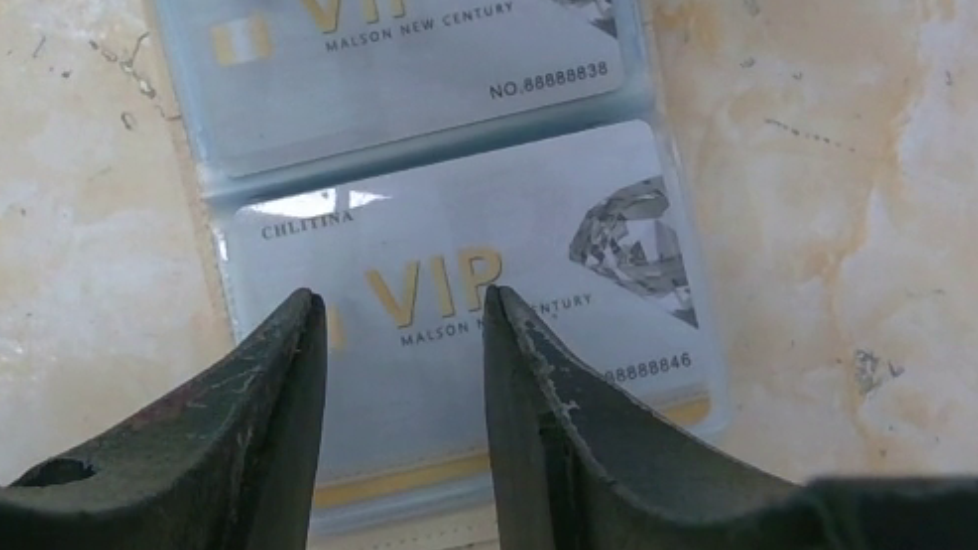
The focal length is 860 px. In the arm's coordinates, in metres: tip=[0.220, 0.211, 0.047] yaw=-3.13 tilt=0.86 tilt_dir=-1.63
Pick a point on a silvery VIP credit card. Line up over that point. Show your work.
Silvery VIP credit card: at (423, 6)
Where the gripper would land: (397, 295)
Error right in the image ≈ 0.006 m
Error up in the image ≈ 0.057 m
Image right, in the arm's axes = (cos(yaw), sin(yaw)) = (cos(-3.13), sin(-3.13)) = (-1.000, -0.012)
Image up, in the arm's axes = (-sin(yaw), cos(yaw)) = (0.012, -1.000)
Move = error right * image right + error up * image up = 0.006 * (-1.000, -0.012) + 0.057 * (0.012, -1.000) = (-0.005, -0.057) m
Target = tip + move = (0.220, 0.211) + (-0.005, -0.057) = (0.215, 0.154) m
Distance to move = sqrt((-0.005)^2 + (-0.057)^2) = 0.057 m
Already lined up (within 0.02 m)? 0.057 >= 0.02, so no
